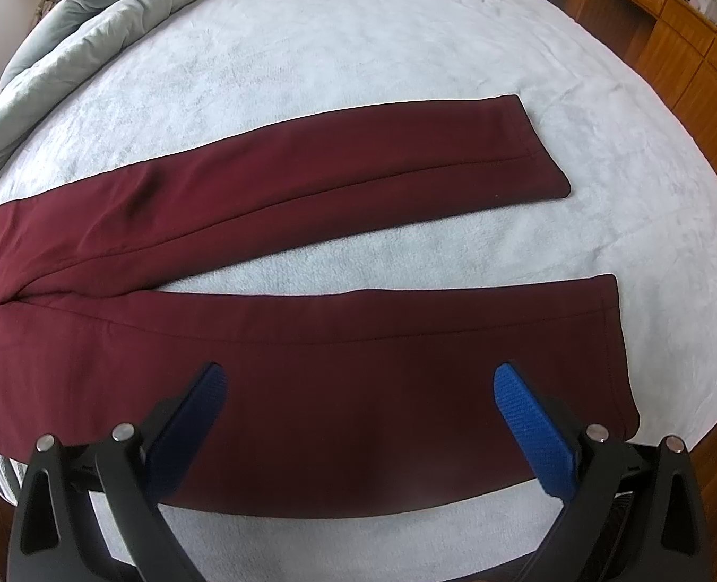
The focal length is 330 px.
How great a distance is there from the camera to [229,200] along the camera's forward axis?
0.26 meters

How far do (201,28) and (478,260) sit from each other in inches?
27.71

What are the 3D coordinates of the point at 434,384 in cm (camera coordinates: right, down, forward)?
(4.7, 5.9, 19.4)

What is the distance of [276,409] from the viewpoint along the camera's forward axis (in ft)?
0.62

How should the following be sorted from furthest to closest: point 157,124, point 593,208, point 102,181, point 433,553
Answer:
point 157,124, point 102,181, point 593,208, point 433,553

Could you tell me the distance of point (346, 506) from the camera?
167 mm

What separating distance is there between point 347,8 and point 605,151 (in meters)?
0.50

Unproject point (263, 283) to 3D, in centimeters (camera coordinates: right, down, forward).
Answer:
(-6.8, -0.5, 22.9)

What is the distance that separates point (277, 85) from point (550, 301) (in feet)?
1.25

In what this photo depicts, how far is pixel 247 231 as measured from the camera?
0.813 ft

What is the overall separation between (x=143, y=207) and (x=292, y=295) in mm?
194

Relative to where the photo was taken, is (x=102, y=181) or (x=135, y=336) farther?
(x=102, y=181)

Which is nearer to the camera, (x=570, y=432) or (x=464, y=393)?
(x=570, y=432)

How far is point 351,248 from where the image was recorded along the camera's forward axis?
9.33 inches

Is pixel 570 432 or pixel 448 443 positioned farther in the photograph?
pixel 448 443

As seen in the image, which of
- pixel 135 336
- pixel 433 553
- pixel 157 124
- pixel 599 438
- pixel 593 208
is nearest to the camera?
pixel 599 438

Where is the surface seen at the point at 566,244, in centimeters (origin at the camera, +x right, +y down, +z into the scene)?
(17.1, -3.7, 22.8)

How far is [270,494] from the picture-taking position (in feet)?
0.56

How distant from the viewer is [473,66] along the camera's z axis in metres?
0.33

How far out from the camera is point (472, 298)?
0.21 metres

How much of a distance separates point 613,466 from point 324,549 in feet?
0.59

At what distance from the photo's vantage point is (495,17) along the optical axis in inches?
16.14

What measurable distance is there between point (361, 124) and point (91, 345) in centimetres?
31.7
